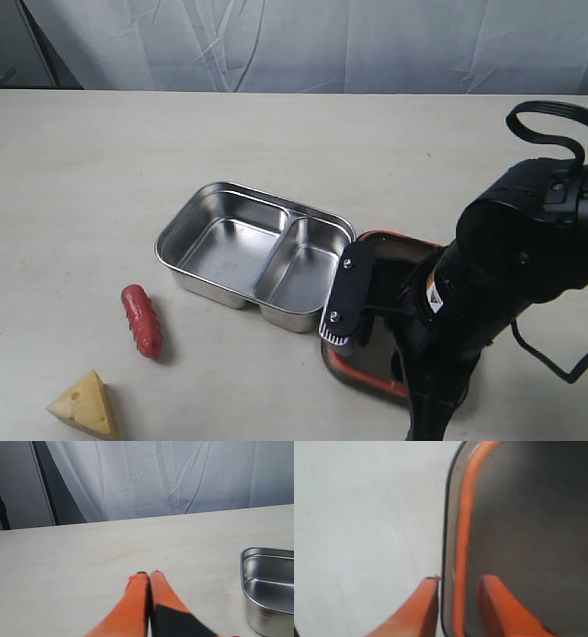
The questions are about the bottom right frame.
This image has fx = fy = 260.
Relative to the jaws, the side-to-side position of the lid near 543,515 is 6 centimeters to the right.
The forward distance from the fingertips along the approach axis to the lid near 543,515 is 7 centimeters.
